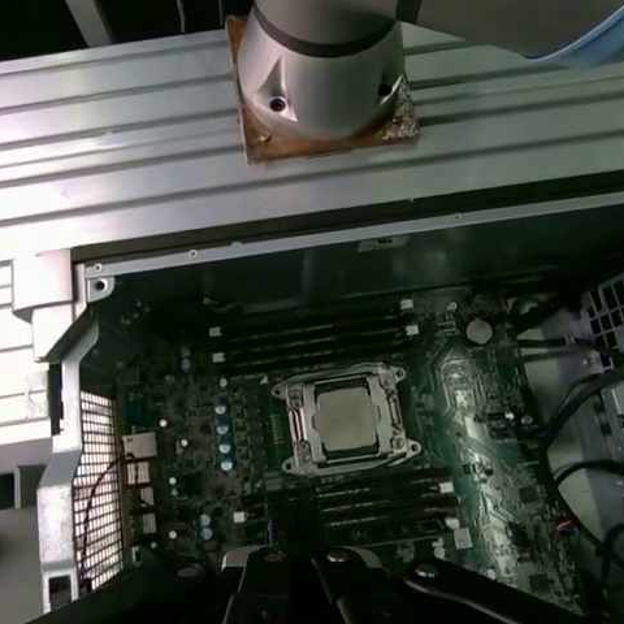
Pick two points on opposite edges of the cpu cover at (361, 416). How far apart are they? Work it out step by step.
Actual size: about 8.4 cm
Opposite edges: (290, 430), (401, 409)
Apparent size = sqrt((401 - 290)^2 + (430 - 409)^2) = 113 px
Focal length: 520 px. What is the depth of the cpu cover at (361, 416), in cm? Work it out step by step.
Depth = focal length * actual size / apparent size = 520 * 8.4 / 113 = 38.7 cm
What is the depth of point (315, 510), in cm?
37.2
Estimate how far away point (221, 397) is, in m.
0.396
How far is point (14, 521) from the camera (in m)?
0.394
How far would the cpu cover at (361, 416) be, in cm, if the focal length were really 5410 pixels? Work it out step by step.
Depth = focal length * actual size / apparent size = 5410 * 8.4 / 113 = 402.2 cm
